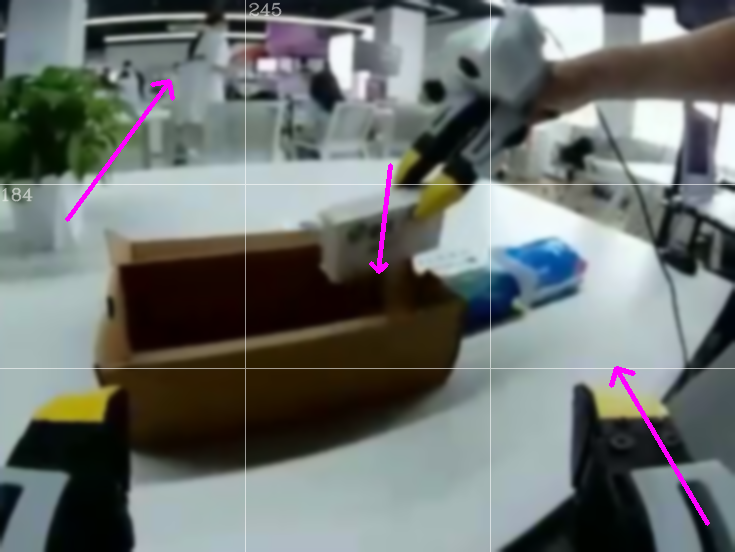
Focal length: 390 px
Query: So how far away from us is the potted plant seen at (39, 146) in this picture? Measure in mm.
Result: About 406 mm
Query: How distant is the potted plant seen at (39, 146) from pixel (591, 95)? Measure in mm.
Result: About 710 mm
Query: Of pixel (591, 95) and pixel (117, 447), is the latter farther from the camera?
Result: Nope
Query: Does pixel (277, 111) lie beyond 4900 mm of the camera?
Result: Nope
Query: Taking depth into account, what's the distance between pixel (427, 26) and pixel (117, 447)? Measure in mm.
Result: About 7695 mm
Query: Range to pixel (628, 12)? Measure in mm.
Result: About 3374 mm
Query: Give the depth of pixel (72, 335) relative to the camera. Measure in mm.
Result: About 343 mm
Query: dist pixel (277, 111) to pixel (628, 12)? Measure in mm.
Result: About 4837 mm
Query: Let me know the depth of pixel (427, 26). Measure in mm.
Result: About 6123 mm
